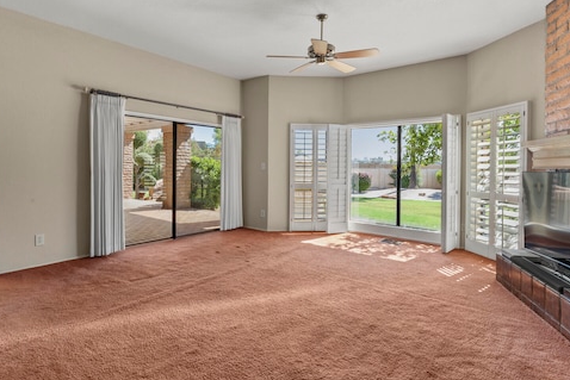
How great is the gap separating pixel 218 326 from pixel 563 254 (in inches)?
113

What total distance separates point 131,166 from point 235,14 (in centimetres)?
272

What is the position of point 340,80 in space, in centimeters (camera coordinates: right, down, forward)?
(99, -202, 642)

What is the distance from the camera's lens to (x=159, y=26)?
3927mm

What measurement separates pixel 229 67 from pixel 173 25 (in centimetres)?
181

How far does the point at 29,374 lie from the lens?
1884 mm

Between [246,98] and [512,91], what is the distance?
4.12m

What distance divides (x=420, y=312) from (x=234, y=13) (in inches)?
134

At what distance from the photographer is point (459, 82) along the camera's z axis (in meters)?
5.34

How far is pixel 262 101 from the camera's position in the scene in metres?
6.31

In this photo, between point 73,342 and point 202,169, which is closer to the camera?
point 73,342

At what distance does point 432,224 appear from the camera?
6.19 metres

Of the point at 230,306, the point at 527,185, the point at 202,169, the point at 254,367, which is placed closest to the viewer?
the point at 254,367

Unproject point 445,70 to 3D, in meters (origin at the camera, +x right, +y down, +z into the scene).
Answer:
(2.40, -1.82, 5.44)

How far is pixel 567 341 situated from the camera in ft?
8.57

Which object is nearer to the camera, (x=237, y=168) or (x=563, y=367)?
(x=563, y=367)

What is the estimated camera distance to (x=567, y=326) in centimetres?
264

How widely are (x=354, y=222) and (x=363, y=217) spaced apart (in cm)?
20

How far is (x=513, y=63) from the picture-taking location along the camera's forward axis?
4.39 metres

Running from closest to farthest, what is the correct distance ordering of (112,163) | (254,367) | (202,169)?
1. (254,367)
2. (112,163)
3. (202,169)

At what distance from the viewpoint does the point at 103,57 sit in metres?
4.26

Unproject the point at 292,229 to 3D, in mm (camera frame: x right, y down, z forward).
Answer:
(111, 711, 6444)

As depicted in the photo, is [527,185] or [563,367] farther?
[527,185]
